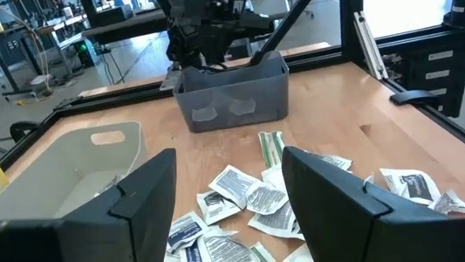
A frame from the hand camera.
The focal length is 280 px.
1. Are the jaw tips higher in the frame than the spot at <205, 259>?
yes
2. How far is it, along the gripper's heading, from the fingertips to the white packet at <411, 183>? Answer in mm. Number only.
151
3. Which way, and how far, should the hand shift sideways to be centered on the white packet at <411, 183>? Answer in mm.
208 right
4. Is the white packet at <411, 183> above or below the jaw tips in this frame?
below
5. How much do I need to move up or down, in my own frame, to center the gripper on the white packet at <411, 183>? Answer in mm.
118 down
